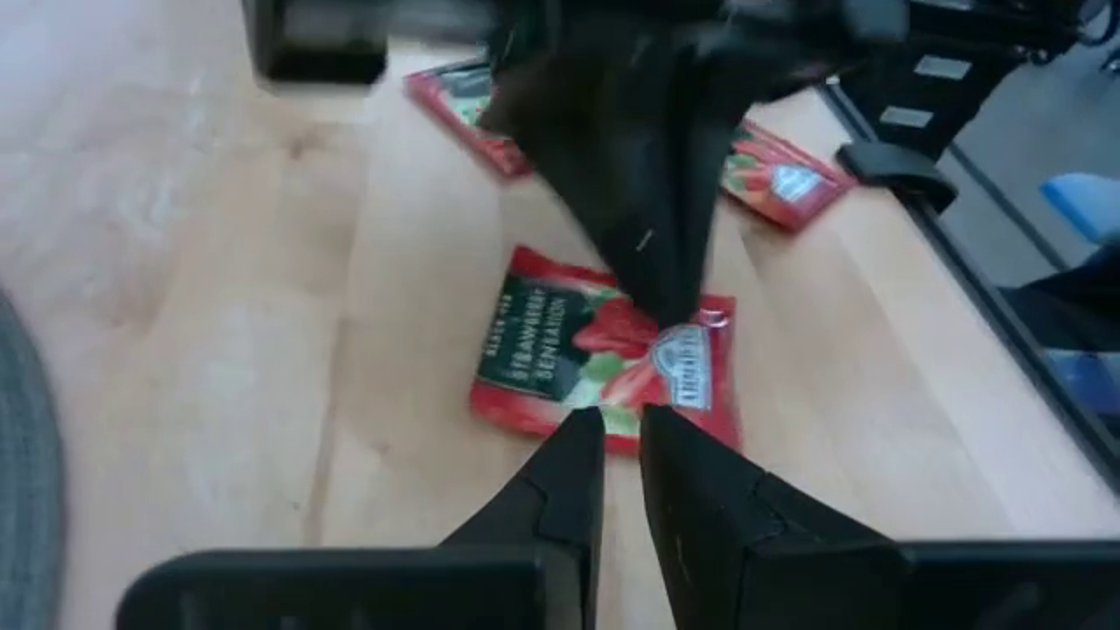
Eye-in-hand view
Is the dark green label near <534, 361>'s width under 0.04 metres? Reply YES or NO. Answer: YES
